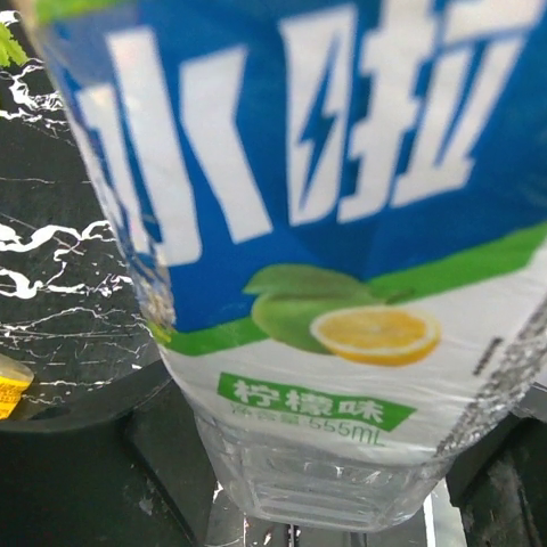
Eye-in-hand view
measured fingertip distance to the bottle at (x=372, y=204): 0.10 m
